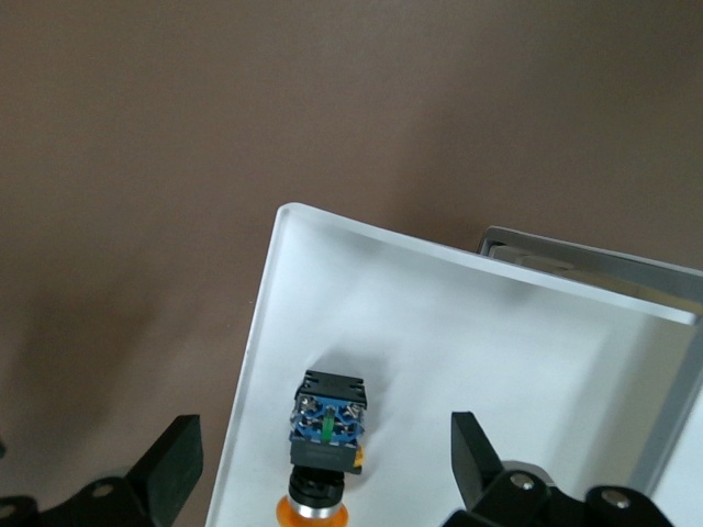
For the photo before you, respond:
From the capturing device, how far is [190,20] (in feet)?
1.29

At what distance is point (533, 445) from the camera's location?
0.779 ft

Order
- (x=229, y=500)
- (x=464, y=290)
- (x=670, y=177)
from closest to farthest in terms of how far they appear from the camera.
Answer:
1. (x=464, y=290)
2. (x=229, y=500)
3. (x=670, y=177)

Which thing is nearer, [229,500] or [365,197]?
[229,500]

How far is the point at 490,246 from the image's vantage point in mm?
425

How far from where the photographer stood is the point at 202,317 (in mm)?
448

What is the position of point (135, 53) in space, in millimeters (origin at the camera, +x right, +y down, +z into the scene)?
(-206, -200, 397)

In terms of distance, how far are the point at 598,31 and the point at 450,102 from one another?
0.498 feet

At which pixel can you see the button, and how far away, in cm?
[327,440], 20.7 cm

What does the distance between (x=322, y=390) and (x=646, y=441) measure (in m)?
0.16

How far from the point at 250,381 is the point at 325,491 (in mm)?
69

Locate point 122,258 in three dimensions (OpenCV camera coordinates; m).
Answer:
(-0.239, -0.007, 0.435)

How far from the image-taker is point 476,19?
1.295ft

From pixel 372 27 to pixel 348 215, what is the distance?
177 mm

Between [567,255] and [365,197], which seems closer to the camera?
[567,255]

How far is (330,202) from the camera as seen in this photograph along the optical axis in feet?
1.40

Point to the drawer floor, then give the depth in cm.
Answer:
(461,331), 22.5 cm

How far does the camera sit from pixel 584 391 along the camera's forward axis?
0.743 ft

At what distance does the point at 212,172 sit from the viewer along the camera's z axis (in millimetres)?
419
